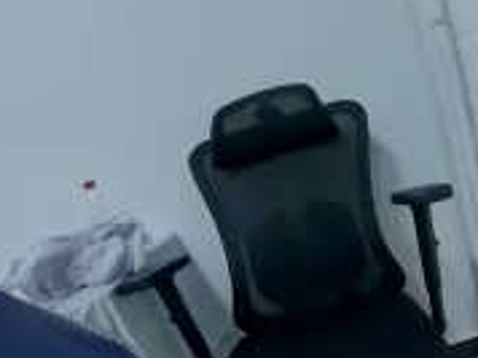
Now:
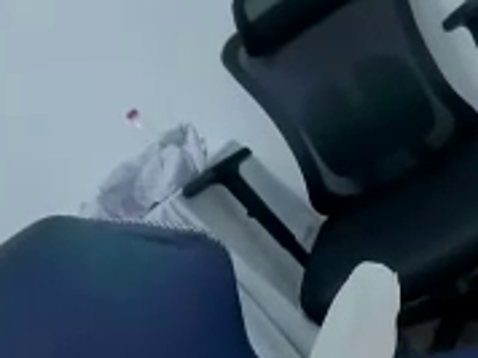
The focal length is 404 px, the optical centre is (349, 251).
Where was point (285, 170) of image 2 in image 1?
[217, 279]
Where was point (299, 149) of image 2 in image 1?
[236, 263]
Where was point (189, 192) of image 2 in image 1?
[121, 291]
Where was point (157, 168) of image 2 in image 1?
[96, 254]
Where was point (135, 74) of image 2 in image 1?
[104, 144]
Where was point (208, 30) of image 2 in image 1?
[183, 128]
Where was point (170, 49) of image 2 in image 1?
[143, 133]
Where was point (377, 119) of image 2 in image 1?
[313, 258]
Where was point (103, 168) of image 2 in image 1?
[43, 220]
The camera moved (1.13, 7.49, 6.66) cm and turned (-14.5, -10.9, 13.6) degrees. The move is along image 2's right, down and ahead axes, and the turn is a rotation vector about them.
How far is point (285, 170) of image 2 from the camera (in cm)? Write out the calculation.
Match in image 1: (217, 279)
Lens distortion: small
Without the rotation = (217, 279) rotated by (14.5, 10.9, -13.6) degrees = (295, 198)
Parallax in y = 198 - 170 = 28 px
Pixels from centre = 198 - 251 = -53 px
Depth = (focal length * move down - pixels from centre * move ahead) / parallax = (404 * 7.49 - (-53) * 6.66) / 28 = (3025.96 - (-352.98)) / 28 = 3378.94 / 28 = 120.7 cm
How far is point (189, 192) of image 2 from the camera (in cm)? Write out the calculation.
Match in image 1: (121, 291)
Lens distortion: too large to triangulate
Estimated depth ≈ 67.0 cm
